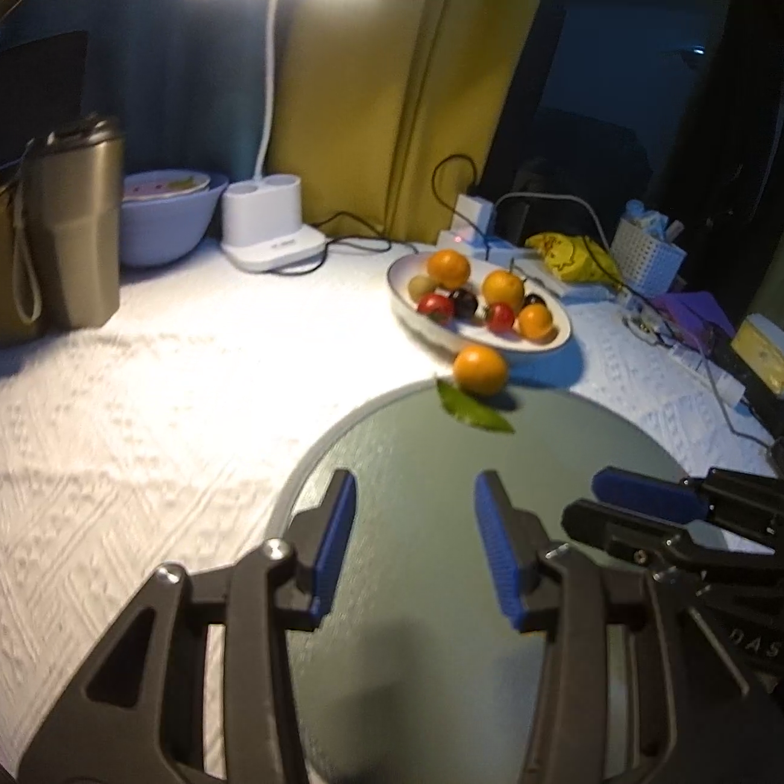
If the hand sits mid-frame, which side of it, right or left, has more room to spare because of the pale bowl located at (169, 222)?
right
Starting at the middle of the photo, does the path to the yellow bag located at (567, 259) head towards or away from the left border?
away from
